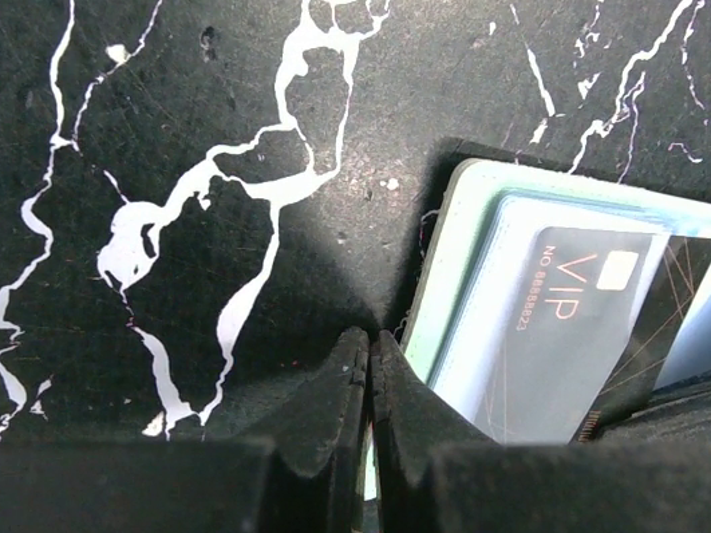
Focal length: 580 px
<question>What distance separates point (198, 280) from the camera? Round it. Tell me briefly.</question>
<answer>The image puts point (198, 280) at a depth of 13 cm.</answer>
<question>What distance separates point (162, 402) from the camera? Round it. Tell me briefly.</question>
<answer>The image puts point (162, 402) at a depth of 14 cm.</answer>
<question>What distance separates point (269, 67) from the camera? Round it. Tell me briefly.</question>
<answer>The image puts point (269, 67) at a depth of 11 cm.</answer>
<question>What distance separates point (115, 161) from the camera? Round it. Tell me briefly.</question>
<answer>The image puts point (115, 161) at a depth of 11 cm.</answer>
